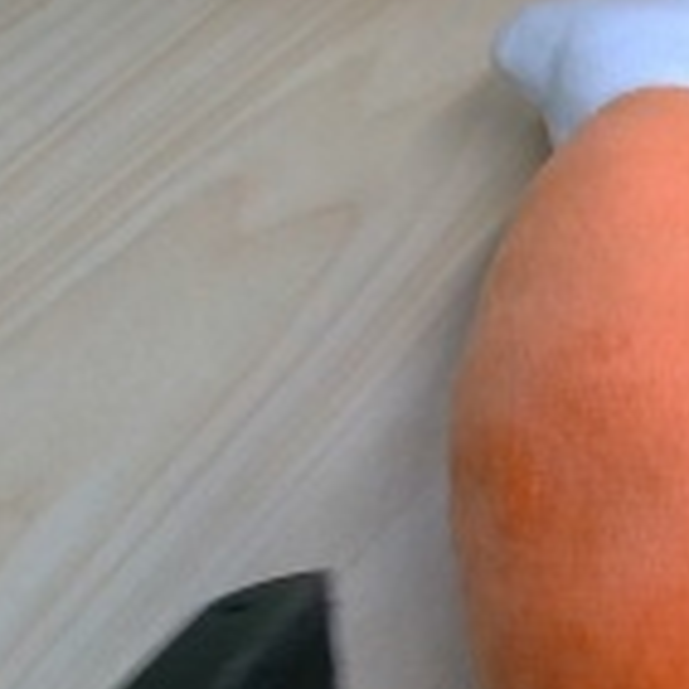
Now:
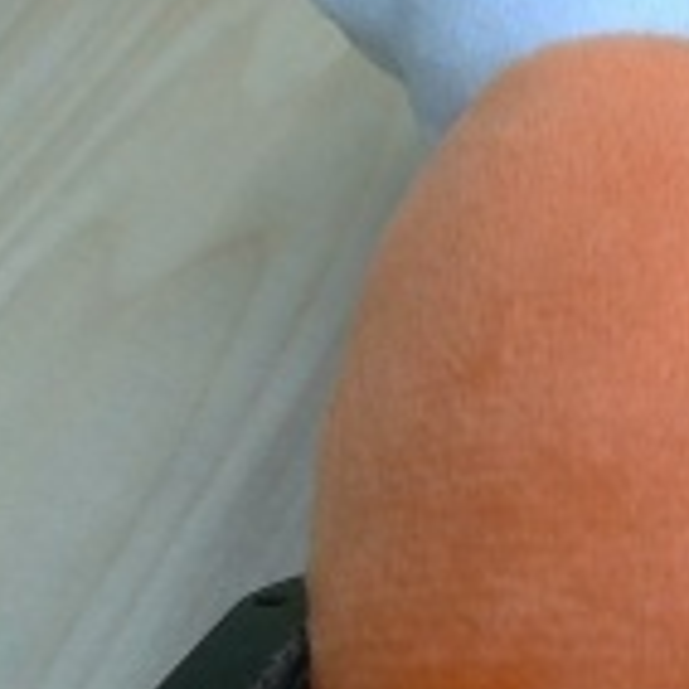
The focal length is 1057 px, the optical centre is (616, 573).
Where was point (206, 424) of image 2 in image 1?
[294, 333]
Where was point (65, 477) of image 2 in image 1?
[179, 356]
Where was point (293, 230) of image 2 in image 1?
[382, 205]
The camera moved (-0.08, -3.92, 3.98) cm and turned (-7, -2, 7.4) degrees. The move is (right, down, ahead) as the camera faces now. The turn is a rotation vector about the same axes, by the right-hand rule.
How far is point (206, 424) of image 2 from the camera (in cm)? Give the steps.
In image 1: (294, 333)
Lens distortion: small
Corrected for the turn = (294, 333) rotated by (7, 2, -7.4) degrees = (287, 239)
Shift in y = 239 - 424 = -185 px
Pixels from centre = 239 - 573 = -334 px
Depth = (focal length * move down - pixels from centre * move ahead) / shift = (1057 * (-3.92) - (-334) * 3.98) / (-185) = (-4143.44 - (-1329.32)) / (-185) = -2814.12 / (-185) = 15.2 cm
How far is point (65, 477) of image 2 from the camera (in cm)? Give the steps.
In image 1: (179, 356)
Lens distortion: small
Corrected for the turn = (179, 356) rotated by (7, 2, -7.4) degrees = (176, 279)
Shift in y = 279 - 477 = -198 px
Pixels from centre = 279 - 573 = -294 px
Depth = (focal length * move down - pixels from centre * move ahead) / shift = (1057 * (-3.92) - (-294) * 3.98) / (-198) = (-4143.44 - (-1170.12)) / (-198) = -2973.32 / (-198) = 15.0 cm
